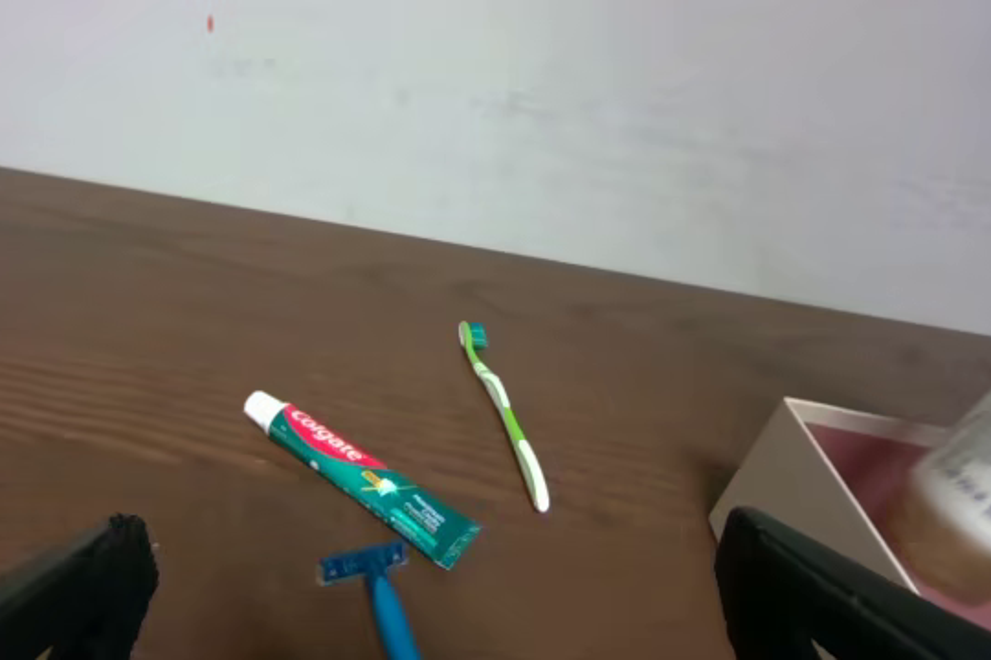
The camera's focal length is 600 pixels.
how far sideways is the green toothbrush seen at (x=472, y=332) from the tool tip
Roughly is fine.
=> right: 4cm
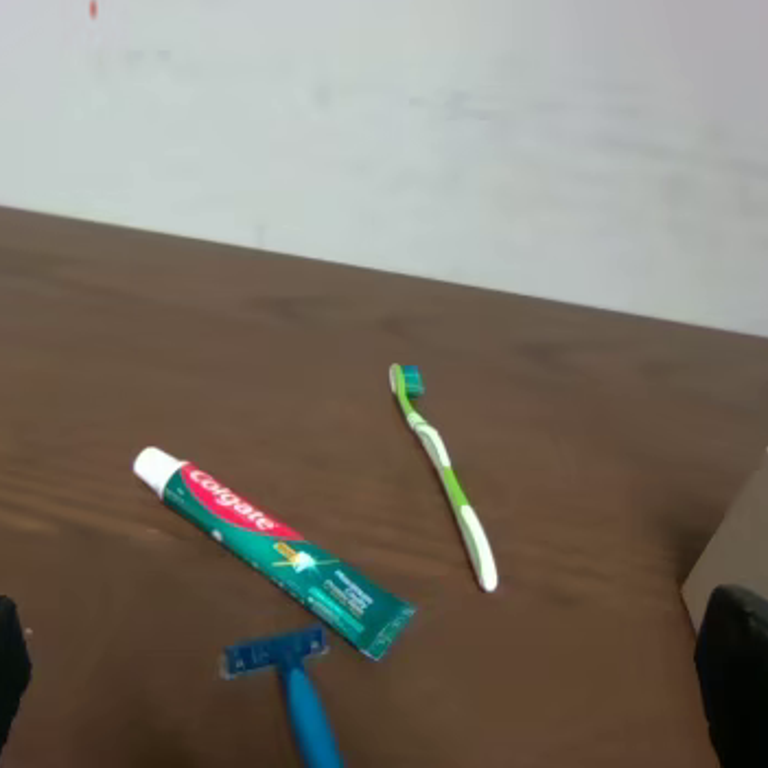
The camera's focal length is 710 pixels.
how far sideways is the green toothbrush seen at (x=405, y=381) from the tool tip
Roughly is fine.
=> right: 4cm
